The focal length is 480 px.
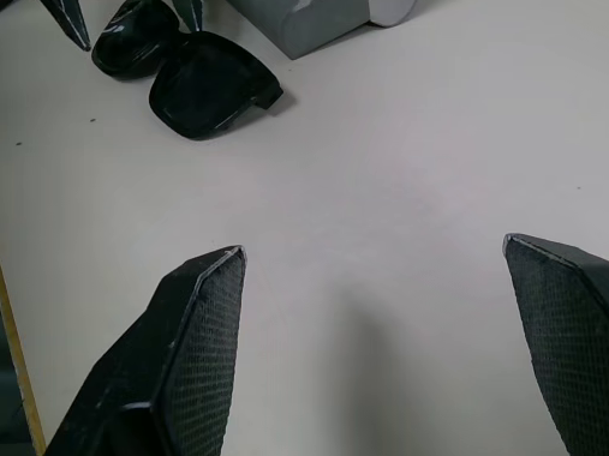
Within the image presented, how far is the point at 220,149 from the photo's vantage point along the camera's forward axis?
22.9cm

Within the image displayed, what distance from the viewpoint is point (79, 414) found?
0.057 meters

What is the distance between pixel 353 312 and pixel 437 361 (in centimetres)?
3.2

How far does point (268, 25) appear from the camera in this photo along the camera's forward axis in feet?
0.929

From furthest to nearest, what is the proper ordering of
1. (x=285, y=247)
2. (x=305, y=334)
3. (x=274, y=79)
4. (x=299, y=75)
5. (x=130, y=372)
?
(x=299, y=75)
(x=274, y=79)
(x=285, y=247)
(x=305, y=334)
(x=130, y=372)

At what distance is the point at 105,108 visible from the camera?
0.259 meters

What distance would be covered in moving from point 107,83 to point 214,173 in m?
0.109

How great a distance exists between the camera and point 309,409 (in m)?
0.142

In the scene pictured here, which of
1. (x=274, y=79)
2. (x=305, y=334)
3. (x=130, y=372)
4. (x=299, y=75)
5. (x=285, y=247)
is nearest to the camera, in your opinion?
(x=130, y=372)

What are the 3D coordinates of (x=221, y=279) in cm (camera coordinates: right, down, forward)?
(-1.5, 0.9, 8.6)

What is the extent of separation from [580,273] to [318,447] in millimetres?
92

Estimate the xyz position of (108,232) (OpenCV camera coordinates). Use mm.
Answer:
(-82, 2, 201)

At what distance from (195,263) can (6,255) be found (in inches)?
6.00

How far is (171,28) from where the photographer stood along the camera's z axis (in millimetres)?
266

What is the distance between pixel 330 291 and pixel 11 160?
17.8cm

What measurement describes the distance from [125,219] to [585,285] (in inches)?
7.08

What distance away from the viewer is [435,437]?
12.9cm

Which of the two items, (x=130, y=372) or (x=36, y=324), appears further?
(x=36, y=324)

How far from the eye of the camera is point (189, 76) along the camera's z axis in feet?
0.790

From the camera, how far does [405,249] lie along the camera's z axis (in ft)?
0.584

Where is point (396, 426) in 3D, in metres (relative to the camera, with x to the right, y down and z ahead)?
(0.027, 0.057, 0.134)

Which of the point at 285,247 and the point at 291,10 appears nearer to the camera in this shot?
the point at 285,247
